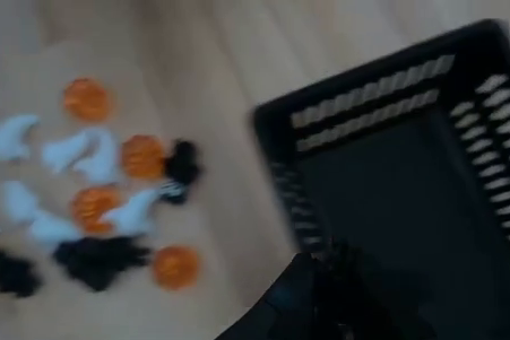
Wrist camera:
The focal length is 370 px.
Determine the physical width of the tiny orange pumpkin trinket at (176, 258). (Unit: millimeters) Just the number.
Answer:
23
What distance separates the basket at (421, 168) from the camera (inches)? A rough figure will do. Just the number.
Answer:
8
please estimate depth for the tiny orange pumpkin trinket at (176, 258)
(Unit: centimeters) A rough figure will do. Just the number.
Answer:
19
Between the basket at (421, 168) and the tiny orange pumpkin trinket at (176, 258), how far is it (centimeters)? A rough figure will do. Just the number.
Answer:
14
